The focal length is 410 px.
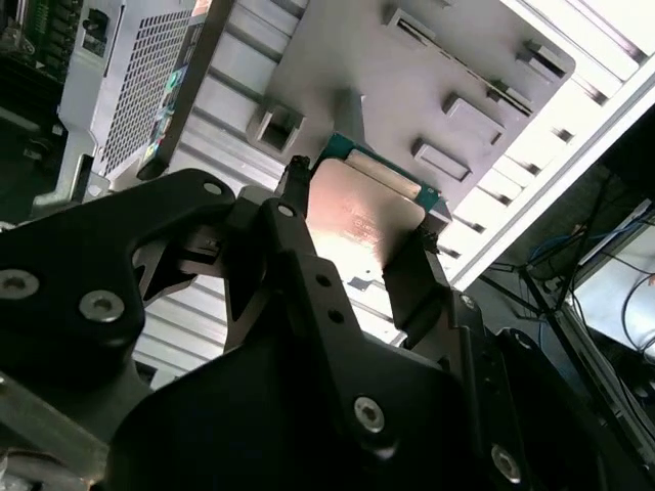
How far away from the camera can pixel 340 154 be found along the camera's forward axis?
13.5 cm

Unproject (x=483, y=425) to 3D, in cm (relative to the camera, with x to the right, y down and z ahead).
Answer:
(2.8, 3.2, 7.2)

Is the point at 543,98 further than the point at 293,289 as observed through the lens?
Yes

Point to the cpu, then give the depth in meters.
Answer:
(358, 215), 0.144 meters

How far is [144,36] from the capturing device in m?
0.223

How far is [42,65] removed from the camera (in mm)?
338

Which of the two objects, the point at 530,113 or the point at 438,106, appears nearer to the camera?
the point at 530,113

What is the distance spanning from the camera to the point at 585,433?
0.085 m

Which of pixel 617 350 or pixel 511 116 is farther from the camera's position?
pixel 617 350

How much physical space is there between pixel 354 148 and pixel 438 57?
252 mm

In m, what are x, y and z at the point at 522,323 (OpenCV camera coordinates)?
(0.796, 0.325, 1.635)

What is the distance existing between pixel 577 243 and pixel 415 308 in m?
1.389

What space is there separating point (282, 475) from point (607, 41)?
0.413 metres

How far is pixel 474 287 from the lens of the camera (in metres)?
1.547

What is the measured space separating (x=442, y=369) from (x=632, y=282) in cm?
157.6

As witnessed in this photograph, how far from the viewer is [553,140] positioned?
378 millimetres

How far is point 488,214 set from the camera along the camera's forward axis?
0.424 m

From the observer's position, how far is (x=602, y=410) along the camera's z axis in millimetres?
906
